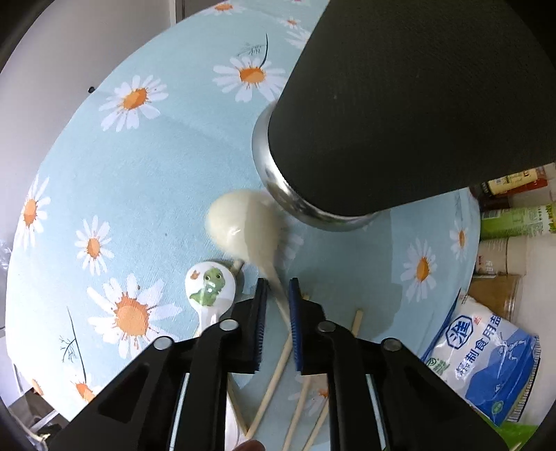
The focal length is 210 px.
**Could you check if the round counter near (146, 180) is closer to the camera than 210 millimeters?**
Yes.

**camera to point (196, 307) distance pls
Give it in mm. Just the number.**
111

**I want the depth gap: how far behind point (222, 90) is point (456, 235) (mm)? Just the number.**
59

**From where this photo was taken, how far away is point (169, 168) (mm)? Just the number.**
121

